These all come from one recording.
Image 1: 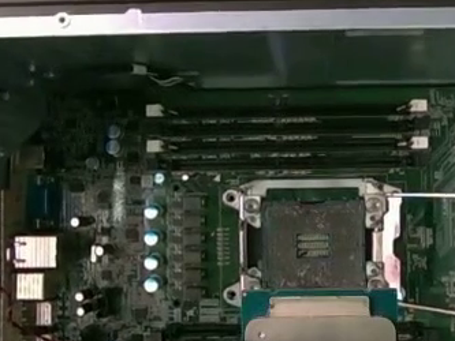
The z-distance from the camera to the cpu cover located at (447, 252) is 29.9 cm.
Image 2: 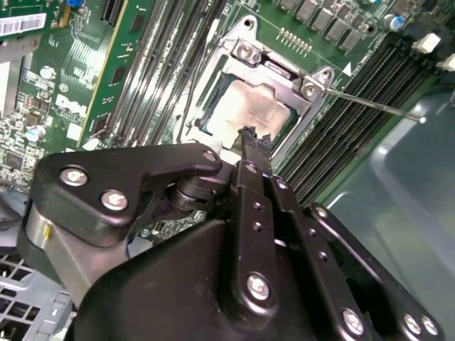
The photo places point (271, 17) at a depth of 15.4 cm.
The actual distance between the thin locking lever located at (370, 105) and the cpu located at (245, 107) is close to 7.9 cm.
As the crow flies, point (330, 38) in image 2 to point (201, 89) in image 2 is 8.0 cm.
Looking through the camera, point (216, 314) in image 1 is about 31.6 cm away.
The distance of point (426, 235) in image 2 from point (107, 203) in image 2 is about 15.2 cm.
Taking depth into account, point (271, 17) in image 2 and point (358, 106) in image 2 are 7.9 cm apart.
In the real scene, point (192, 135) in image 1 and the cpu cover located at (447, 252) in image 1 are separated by 16.1 cm, point to point.
